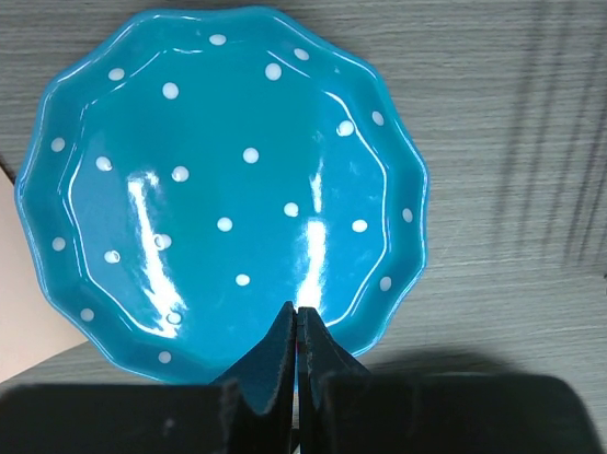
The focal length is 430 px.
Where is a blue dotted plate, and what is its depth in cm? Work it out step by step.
Position in the image: (224, 170)
Endpoints: (23, 225), (417, 152)
Apparent span = √((417 - 23)² + (225 - 152)²) = 401 px
Actual span ≈ 18.7 cm
Distance from the camera = focal length × actual span / apparent span = 430 × 18.7 / 401 = 20.1 cm
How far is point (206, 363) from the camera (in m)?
0.250
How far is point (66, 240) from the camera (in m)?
0.215
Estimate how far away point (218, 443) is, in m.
0.032
